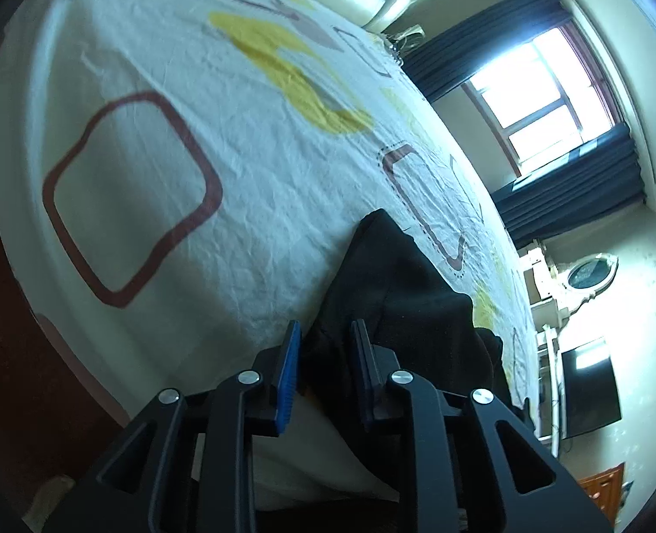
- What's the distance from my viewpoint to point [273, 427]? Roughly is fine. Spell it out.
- fifty-nine millimetres
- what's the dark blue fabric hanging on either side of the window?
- curtains
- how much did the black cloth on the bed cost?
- can't tell from a photo
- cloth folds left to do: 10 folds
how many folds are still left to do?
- There are 10 folds left to do.
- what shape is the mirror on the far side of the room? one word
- oval
